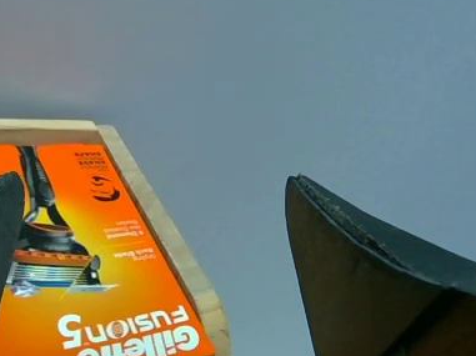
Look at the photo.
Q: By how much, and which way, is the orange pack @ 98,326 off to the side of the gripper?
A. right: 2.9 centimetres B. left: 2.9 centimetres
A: B
